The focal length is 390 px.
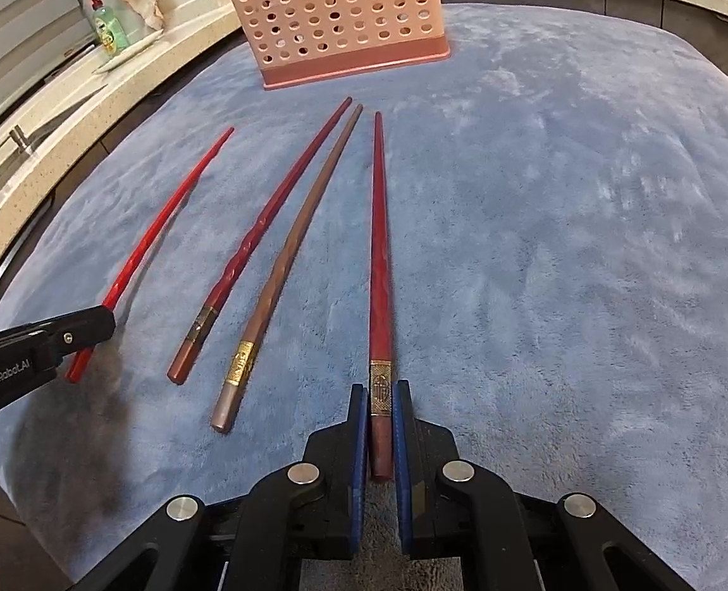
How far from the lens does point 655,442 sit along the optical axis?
0.102 m

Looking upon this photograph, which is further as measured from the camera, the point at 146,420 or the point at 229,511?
the point at 146,420

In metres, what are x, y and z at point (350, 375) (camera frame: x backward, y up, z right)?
(-0.148, -0.031, -0.005)

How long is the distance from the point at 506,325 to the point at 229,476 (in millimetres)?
122

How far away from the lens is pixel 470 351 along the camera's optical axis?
0.468 ft

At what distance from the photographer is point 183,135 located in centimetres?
32.9

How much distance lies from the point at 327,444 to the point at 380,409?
0.116ft

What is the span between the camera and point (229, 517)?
6.8 cm

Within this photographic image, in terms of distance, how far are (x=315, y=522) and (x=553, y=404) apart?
0.094 metres

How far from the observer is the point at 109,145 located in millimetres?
436

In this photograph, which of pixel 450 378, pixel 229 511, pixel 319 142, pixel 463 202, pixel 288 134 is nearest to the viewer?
pixel 229 511

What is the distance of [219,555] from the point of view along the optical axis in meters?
0.061

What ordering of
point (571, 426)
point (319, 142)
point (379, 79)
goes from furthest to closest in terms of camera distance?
1. point (379, 79)
2. point (319, 142)
3. point (571, 426)

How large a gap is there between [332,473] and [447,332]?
8.4cm

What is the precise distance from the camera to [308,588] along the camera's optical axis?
0.339ft

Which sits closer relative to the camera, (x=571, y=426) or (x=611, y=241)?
(x=571, y=426)

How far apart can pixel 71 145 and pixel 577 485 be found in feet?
1.880

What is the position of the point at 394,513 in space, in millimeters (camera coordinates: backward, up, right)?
(-114, -72, 9)

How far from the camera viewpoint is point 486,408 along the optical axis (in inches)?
5.05

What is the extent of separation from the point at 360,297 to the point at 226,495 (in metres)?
0.099

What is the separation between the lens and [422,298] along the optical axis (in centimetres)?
16.1

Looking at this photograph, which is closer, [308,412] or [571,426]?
[571,426]

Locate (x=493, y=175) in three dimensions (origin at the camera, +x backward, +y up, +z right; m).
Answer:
(-0.195, 0.064, 0.068)
